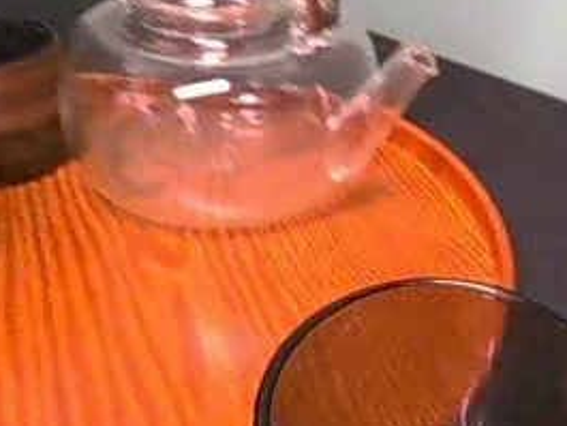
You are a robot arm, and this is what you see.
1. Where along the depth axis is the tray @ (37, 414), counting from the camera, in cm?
28.4 centimetres.
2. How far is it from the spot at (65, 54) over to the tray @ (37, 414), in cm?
16.8 centimetres.
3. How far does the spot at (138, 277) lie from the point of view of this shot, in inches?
13.6 inches.
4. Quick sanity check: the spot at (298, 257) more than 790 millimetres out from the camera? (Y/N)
N.
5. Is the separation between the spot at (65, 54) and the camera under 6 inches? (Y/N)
N.
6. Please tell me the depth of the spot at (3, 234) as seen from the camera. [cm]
37.7 centimetres.
